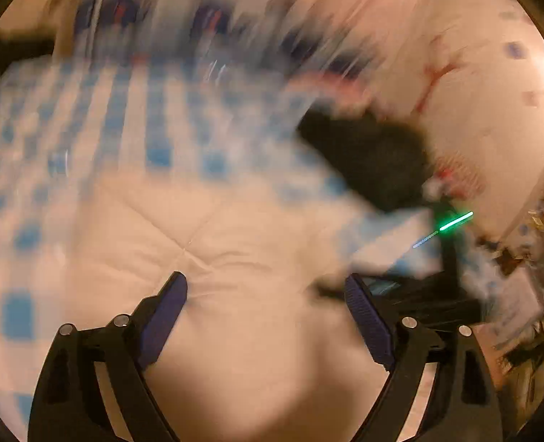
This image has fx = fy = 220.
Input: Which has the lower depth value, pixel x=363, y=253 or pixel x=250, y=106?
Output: Pixel x=363, y=253.
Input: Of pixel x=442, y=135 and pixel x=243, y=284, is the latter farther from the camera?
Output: No.
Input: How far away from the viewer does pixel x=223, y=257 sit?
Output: 10.5 inches.
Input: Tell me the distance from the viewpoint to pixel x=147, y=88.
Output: 18.7 inches.
